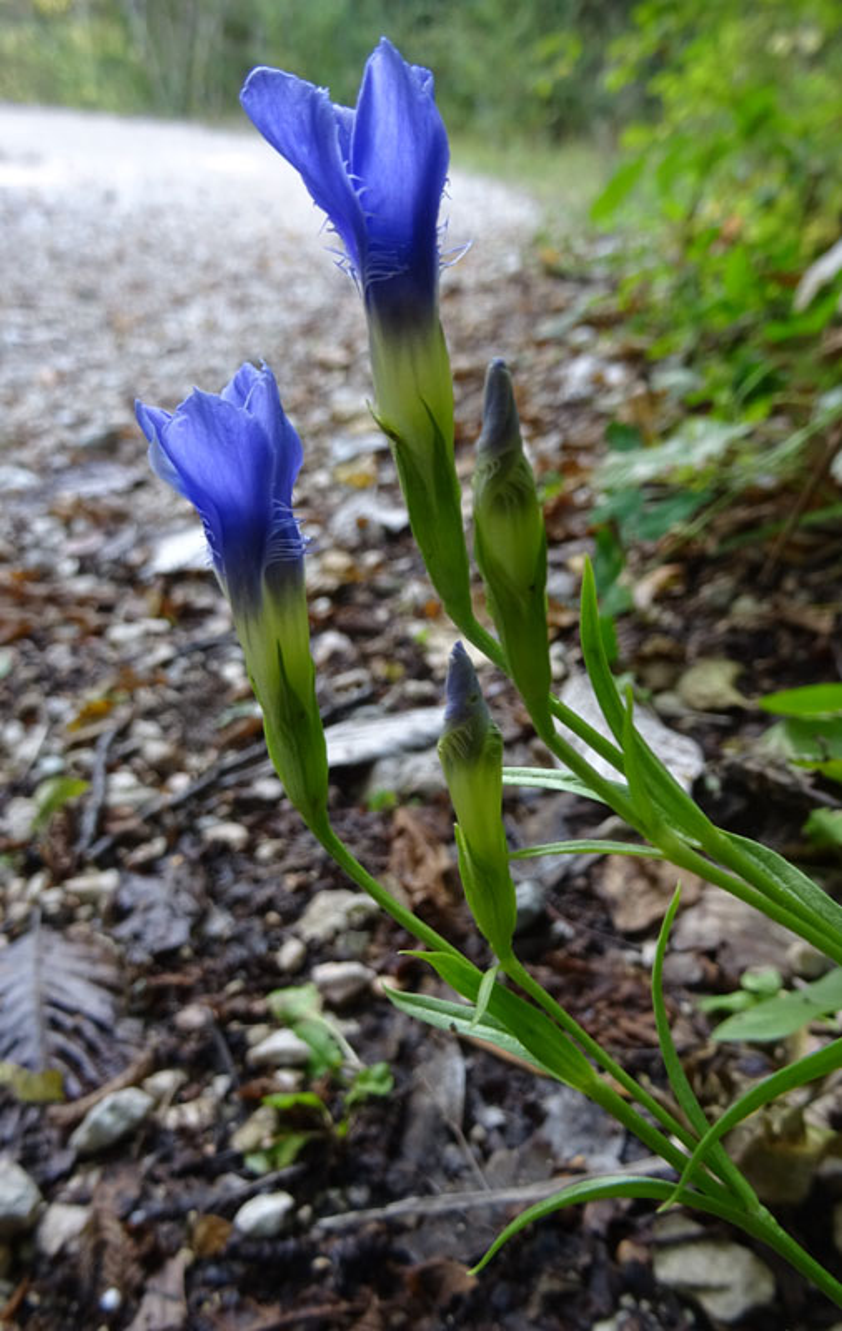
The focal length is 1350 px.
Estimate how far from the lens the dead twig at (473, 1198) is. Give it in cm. Approximately 16.8cm.
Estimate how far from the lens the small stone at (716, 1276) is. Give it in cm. Approximately 15.1cm.
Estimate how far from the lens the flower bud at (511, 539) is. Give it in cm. Approximately 11.8cm.
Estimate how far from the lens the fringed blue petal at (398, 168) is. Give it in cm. Approximately 11.6cm.
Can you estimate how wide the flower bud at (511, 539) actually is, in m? Close to 0.006m.
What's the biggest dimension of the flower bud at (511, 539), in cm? It measures roughly 3.1cm.
